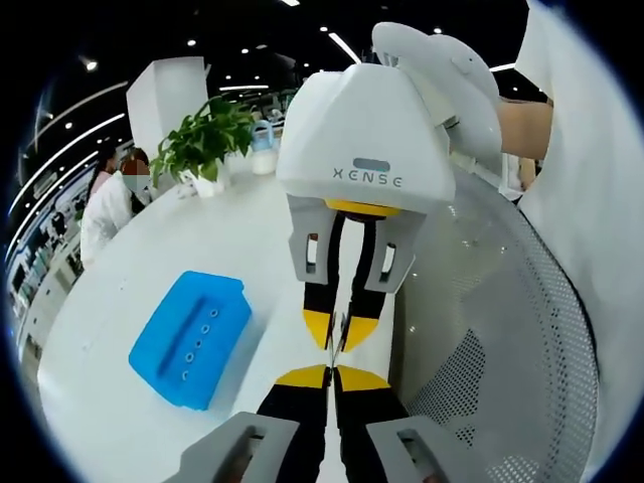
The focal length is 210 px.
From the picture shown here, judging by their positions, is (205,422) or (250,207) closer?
(205,422)

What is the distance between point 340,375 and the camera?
97mm

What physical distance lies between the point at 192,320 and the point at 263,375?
0.483 feet

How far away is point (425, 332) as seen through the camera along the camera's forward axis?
0.777 ft

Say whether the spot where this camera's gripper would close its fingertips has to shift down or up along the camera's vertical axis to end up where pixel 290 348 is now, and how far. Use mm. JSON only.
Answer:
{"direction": "down", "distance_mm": 42}

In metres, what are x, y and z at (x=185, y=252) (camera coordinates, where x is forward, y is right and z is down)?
(0.394, -0.335, -0.023)

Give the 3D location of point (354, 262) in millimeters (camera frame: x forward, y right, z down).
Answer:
(330, 32, 0)

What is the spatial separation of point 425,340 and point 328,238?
18.7 centimetres

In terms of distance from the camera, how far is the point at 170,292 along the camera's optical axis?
23.3 cm

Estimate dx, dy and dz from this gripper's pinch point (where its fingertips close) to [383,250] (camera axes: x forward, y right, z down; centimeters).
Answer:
(1.2, 2.7, -6.6)

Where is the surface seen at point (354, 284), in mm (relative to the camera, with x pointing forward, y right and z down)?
(143, 14, 15)

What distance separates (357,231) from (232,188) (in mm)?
513

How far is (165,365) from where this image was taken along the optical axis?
197mm

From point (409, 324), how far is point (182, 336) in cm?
31.7

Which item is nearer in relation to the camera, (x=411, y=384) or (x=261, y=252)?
(x=411, y=384)

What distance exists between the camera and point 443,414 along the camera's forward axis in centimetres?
15.6

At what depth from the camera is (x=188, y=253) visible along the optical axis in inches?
15.37

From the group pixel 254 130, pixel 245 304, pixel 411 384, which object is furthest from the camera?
pixel 254 130

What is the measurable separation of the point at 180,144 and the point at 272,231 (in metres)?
0.458

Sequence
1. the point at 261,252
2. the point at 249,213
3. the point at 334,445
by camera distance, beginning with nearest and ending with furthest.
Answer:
the point at 334,445 → the point at 261,252 → the point at 249,213

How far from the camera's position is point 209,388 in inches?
6.92

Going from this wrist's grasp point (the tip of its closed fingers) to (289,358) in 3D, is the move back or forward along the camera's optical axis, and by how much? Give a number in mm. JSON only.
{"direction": "forward", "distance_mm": 104}

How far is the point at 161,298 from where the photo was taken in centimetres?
29.5

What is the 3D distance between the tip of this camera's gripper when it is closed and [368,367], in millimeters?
110

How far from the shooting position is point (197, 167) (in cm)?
51.0

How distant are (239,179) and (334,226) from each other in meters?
0.757

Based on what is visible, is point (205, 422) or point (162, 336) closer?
point (205, 422)
